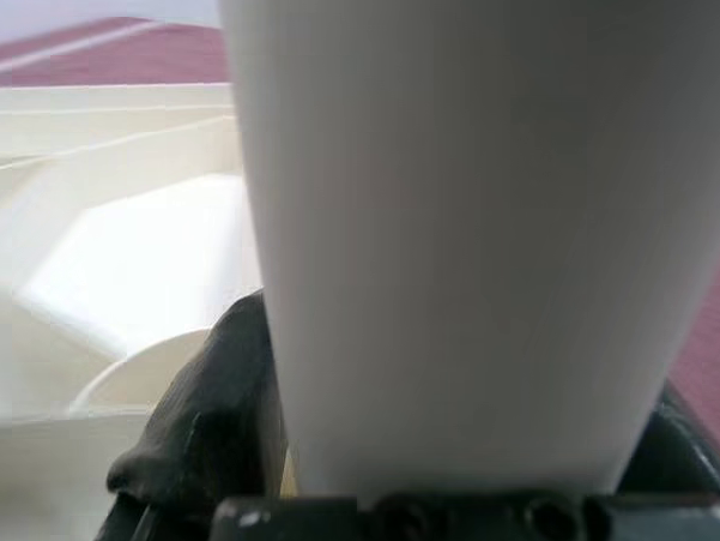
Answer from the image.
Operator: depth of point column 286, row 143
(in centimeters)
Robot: 5.4 centimeters
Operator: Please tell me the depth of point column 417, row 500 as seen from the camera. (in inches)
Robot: 2.4 inches
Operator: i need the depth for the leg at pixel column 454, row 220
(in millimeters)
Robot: 51 millimeters
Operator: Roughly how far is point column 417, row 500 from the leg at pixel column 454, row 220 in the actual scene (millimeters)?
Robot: 36 millimeters
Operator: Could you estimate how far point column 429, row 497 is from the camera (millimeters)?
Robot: 63 millimeters
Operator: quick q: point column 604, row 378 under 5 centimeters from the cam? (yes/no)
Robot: no
